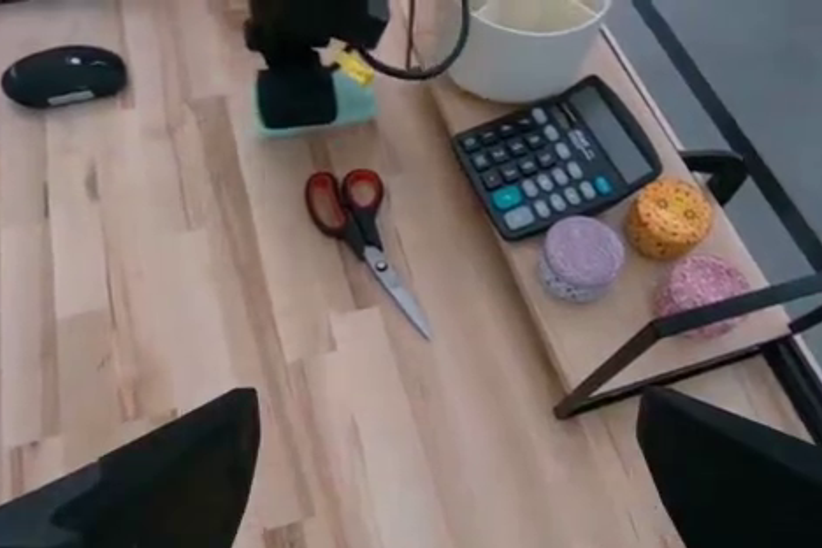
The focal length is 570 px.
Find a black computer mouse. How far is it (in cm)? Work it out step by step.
Pixel: (64, 76)
Endpoints: (2, 88), (123, 64)
Apparent size = sqrt((123 - 2)**2 + (88 - 64)**2) = 123 px
Physical size ~ 11.7 cm
Depth = focal length * physical size / apparent size = 570 * 11.7 / 123 = 54.2 cm
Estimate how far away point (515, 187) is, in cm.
48.6
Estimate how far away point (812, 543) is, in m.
0.068
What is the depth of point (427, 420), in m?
0.456
